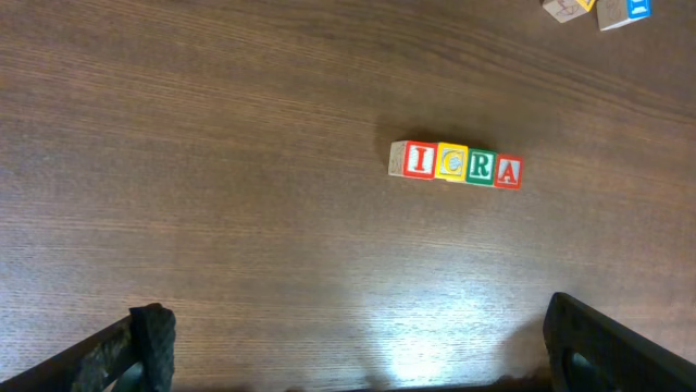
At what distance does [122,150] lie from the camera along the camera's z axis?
25.6 centimetres

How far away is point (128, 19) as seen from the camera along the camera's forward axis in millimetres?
250

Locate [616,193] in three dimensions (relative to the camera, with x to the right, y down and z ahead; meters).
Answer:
(0.312, -0.004, 0.407)

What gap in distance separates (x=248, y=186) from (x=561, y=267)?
348 millimetres

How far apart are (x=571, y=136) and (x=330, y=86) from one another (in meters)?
0.272

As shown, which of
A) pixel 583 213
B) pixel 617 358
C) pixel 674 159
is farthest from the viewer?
pixel 674 159

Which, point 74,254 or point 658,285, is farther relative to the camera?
point 658,285

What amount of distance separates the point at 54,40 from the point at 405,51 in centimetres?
26.3

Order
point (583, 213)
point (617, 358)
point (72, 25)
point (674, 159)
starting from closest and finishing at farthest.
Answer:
point (617, 358), point (72, 25), point (583, 213), point (674, 159)

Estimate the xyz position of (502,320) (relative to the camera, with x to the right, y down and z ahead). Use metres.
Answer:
(0.165, 0.132, 0.375)

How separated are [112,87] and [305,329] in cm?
24.2

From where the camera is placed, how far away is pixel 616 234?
41.3 centimetres

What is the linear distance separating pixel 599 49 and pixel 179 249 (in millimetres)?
466

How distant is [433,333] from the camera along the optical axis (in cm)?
35.0

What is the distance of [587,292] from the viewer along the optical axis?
408mm

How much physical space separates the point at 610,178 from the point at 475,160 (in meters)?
0.213

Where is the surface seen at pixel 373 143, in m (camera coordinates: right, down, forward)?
(0.022, -0.047, 0.313)

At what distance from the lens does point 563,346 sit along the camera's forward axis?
0.265ft

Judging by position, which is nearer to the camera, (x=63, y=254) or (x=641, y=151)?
(x=63, y=254)

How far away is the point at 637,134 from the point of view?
0.410 meters

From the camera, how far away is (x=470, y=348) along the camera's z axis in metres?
0.365

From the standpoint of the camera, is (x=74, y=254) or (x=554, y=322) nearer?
(x=554, y=322)

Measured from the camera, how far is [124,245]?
0.263m
